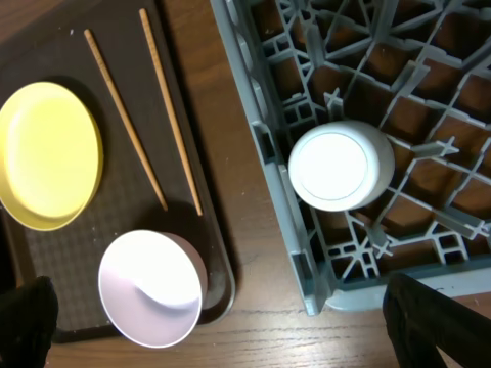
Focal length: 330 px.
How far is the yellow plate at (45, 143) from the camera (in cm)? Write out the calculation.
Actual size ~ 18.4 cm
Edge pixels: (46, 82), (46, 229)
Size in pixels = 229 - 82 = 147 px
Depth = focal length * actual size / size in pixels = 330 * 18.4 / 147 = 41.3 cm
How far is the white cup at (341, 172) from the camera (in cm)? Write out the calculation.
Actual size ~ 5.5 cm
Edge pixels: (334, 123), (348, 209)
Size in pixels = sqrt((348 - 334)**2 + (209 - 123)**2) = 87 px
Depth = focal length * actual size / size in pixels = 330 * 5.5 / 87 = 20.9 cm
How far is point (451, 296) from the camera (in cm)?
25.6
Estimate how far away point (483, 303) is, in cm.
27.2
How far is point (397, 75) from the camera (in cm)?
28.3
